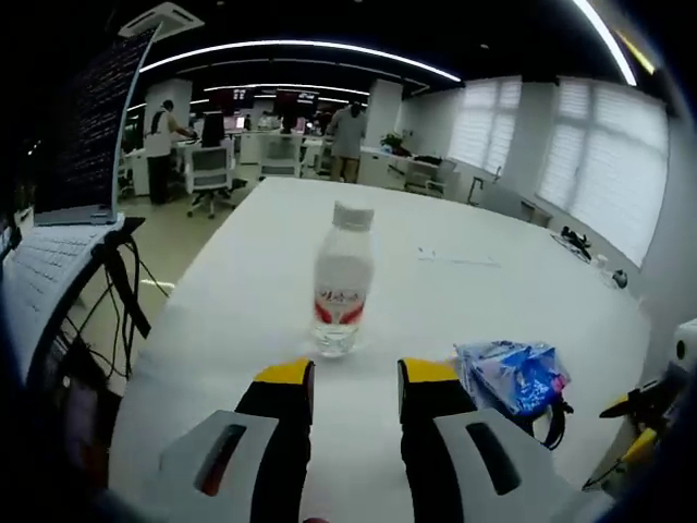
How far from the camera would you say point [402, 150] is?

around 328.5 cm

how far the white tabletop at [436, 305] from point [374, 305]

around 11.2 cm

How far away from the viewer does the white tabletop at [436, 305] sit?

around 37.8 cm

